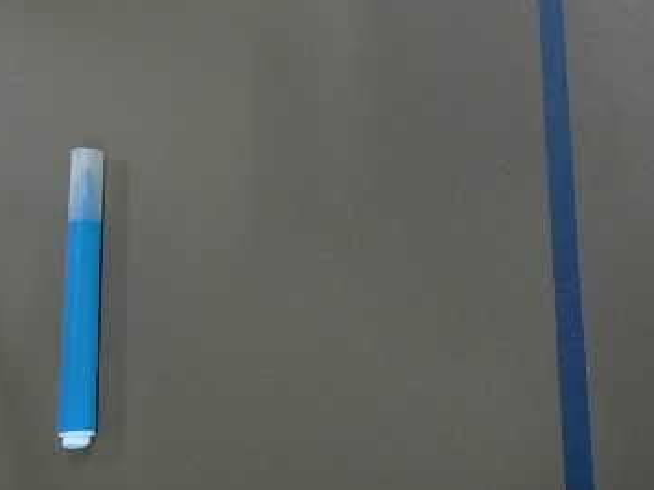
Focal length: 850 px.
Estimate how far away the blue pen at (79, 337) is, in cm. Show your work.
Actual span ≈ 13.4 cm
Opposite edges: (77, 448), (85, 148)
Span in the image = √((85 - 77)² + (448 - 148)²) = 300 px
Distance from the camera = focal length · actual span / span in the image = 850 · 13.4 / 300 = 38.0 cm
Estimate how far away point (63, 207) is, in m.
0.411
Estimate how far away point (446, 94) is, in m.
0.367
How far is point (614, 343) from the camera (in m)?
0.312
